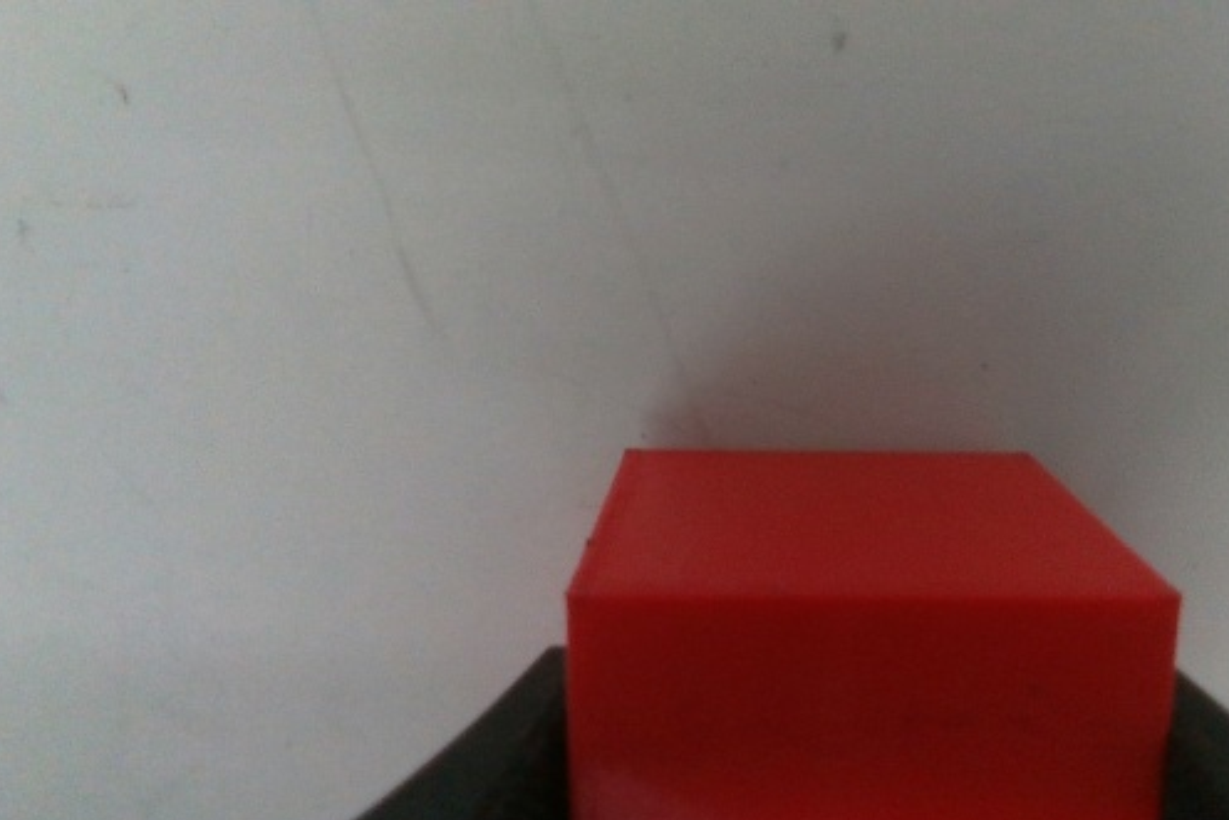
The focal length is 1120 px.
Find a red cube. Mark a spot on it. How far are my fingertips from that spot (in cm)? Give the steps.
Where the fingertips would meet: at (843, 742), depth ≈ 11.9 cm
Red cube: at (870, 672), depth ≈ 9.2 cm
Forward = object depth - fingertip depth = 9.2 - 11.9 = -2.7 cm
Right of the fingertips ≈ 0.1 cm
Down from the fingertips ≈ -1.3 cm
Straight-line distance = √(forward² + right² + down²) = √((-2.7)² + 0.1² + (-1.3)²) = 3.0 cm
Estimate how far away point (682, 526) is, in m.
0.11
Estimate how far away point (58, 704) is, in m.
0.14
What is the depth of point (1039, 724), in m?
0.10
